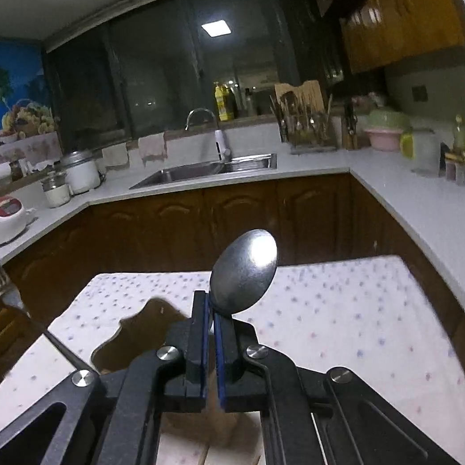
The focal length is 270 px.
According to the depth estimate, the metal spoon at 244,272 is 102 mm from the camera.
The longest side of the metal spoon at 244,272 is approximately 37 mm.
